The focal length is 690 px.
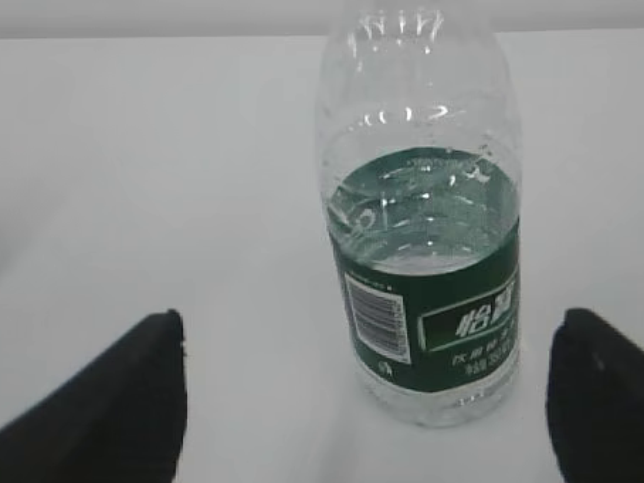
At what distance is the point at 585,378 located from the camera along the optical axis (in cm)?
10.2

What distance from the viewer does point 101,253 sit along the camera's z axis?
0.348m

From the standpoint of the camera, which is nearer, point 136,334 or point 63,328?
point 136,334

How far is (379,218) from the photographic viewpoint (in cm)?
19.0

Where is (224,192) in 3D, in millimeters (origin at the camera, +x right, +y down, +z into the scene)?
(-51, -26, 371)

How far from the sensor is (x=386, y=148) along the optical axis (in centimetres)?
18.2

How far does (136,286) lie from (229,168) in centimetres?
9.2

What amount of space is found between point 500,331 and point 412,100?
0.087 metres

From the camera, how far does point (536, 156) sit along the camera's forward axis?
35.7 centimetres

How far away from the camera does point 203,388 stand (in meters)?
0.277

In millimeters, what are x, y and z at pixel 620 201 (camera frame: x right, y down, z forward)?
(141, -19, 321)

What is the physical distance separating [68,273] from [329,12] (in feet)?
0.865

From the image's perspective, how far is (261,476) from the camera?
0.244 metres

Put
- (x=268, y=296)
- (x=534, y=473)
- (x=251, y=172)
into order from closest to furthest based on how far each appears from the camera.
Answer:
(x=534, y=473)
(x=268, y=296)
(x=251, y=172)

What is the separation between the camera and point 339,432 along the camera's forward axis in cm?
25.2

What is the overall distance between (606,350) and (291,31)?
0.447 meters

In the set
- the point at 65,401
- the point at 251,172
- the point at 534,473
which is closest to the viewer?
the point at 65,401

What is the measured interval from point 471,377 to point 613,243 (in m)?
0.117

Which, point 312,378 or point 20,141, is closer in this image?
point 312,378

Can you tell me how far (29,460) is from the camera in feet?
0.260

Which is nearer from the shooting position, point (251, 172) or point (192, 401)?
point (192, 401)

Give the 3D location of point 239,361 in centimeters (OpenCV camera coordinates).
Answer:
(-3.3, 4.7, 28.3)
